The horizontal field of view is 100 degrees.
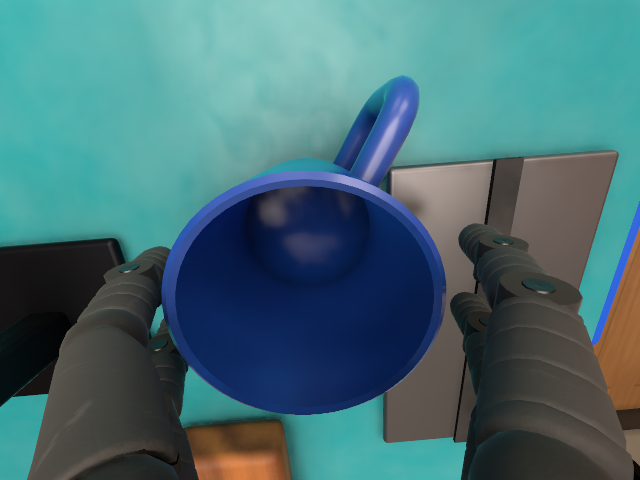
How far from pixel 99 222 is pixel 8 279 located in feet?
0.229

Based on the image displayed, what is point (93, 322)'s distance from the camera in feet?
0.230

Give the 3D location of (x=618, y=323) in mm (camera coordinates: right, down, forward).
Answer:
(1436, 402, 1303)

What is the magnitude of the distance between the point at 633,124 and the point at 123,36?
29.1 cm

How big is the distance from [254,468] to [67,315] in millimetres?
172

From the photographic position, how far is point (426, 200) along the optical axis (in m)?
0.165

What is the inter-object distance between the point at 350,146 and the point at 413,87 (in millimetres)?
53

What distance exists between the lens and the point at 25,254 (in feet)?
0.547

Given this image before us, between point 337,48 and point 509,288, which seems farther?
point 337,48

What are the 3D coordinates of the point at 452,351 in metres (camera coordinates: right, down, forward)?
(0.101, 0.085, 0.206)

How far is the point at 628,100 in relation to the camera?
0.516 feet

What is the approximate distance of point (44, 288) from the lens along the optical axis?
175 mm

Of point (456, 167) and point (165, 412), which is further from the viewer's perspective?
point (456, 167)

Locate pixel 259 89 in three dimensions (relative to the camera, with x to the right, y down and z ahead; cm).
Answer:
(-3.3, -8.2, 14.8)

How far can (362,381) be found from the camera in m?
0.105

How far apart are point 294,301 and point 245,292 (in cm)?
3.3

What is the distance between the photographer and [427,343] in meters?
0.092

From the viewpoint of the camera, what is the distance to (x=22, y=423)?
225 millimetres

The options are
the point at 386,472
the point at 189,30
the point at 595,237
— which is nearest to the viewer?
the point at 189,30

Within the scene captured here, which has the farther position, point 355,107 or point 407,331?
point 355,107

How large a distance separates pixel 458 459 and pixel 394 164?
29.2cm

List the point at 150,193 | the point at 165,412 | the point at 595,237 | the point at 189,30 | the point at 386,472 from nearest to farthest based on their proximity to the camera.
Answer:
the point at 165,412 → the point at 189,30 → the point at 150,193 → the point at 595,237 → the point at 386,472

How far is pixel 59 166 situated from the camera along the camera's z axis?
0.158m
